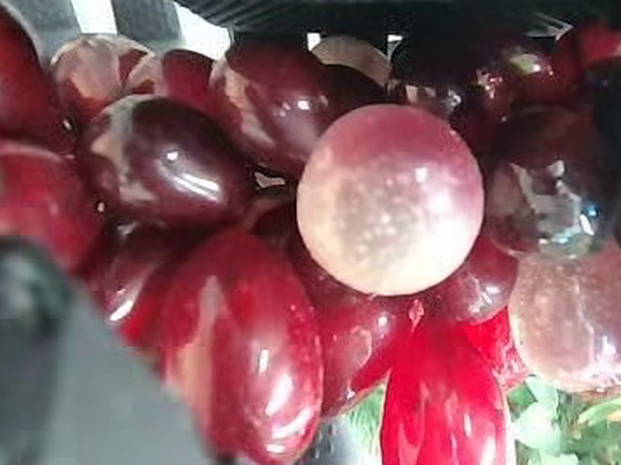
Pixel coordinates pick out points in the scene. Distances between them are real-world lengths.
(1) Pixel <484, 222> from pixel <143, 180>, distance?
Solution: A string stretched from pixel <484, 222> to pixel <143, 180> would measure 48 mm.
(2) Distance between pixel <346, 180> and pixel <532, 6> please
Solution: Pixel <346, 180> and pixel <532, 6> sit about 36 mm from each other.
(3) For this image, determine the depth of pixel <581, 107>.
Solution: The range from the camera to pixel <581, 107> is 70 mm.
(4) Work out how far pixel <532, 6> is from the camera's viewpoint.
Solution: Pixel <532, 6> sits 68 mm from the camera.
(5) What depth would a depth sensor at the camera report for pixel <143, 180>?
Solution: The z-distance from the camera to pixel <143, 180> is 77 mm.
(6) Depth reading at pixel <463, 232>?
Solution: From the viewpoint of this photo, pixel <463, 232> is 67 mm away.
(7) Determine the distance from pixel <581, 107> to pixel <192, 286>.
Solution: In the real scene, pixel <581, 107> and pixel <192, 286> are separated by 59 mm, point to point.
(8) What's the range from the camera to pixel <484, 222>?
Solution: The image puts pixel <484, 222> at a depth of 73 mm.
